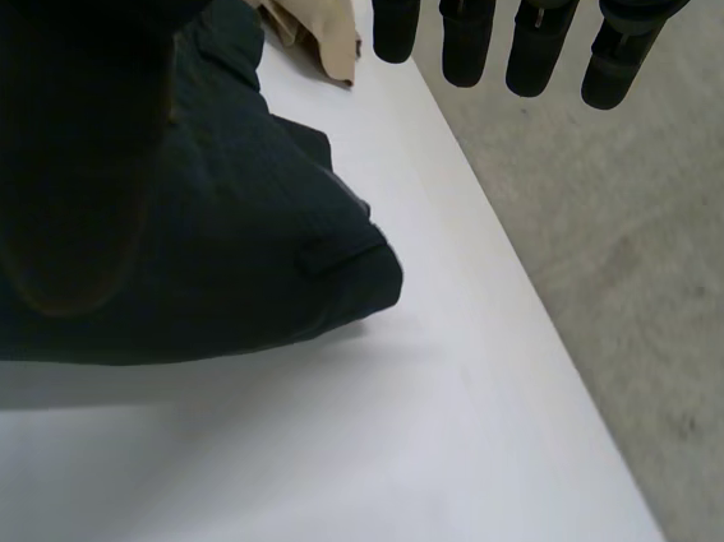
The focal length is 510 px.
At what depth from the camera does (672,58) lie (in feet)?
1.797

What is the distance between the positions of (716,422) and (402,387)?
0.369 m

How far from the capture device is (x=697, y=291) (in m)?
0.506

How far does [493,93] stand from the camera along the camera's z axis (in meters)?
0.699

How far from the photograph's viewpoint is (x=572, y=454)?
1.449 feet

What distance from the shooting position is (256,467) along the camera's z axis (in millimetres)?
216

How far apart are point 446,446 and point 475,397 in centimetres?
6.8

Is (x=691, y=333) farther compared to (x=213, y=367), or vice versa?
(x=691, y=333)

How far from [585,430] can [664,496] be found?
11.2 cm

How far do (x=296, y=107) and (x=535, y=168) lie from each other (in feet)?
1.176

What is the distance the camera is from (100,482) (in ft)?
0.567

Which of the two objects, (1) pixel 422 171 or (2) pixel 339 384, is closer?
(2) pixel 339 384

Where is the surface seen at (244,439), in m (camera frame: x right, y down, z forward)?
(-0.051, 0.073, 0.219)

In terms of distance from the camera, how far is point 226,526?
0.195m

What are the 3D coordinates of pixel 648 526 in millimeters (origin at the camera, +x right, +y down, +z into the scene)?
(279, 249, 485)

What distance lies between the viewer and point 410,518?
26.2cm
